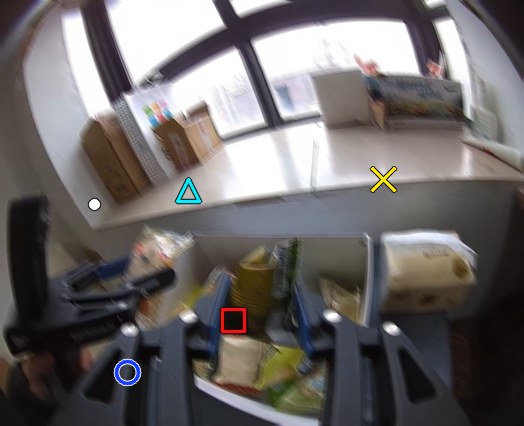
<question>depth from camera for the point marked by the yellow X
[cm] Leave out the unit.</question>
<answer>26</answer>
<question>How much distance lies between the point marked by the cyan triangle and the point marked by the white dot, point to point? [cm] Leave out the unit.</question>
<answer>59</answer>
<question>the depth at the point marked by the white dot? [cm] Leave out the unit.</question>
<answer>69</answer>
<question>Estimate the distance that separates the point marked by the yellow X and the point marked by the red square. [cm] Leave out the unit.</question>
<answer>29</answer>
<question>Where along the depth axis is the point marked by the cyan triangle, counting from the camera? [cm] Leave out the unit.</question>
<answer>50</answer>
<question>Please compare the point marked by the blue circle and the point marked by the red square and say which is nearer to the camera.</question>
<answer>point marked by the blue circle</answer>
